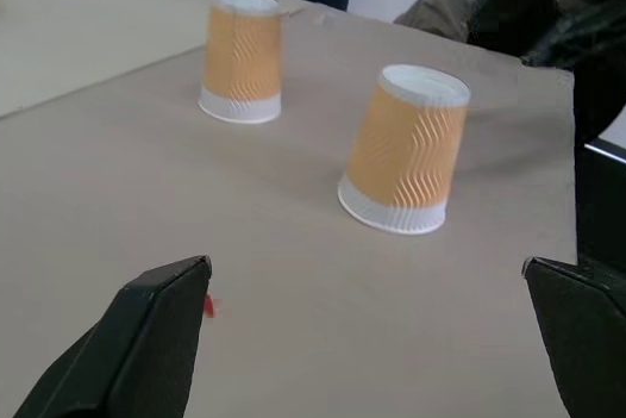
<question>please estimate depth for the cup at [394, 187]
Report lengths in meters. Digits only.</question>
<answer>0.285</answer>
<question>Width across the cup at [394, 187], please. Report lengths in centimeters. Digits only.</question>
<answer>6.0</answer>
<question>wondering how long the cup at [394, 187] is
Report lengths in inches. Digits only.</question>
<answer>3.9</answer>
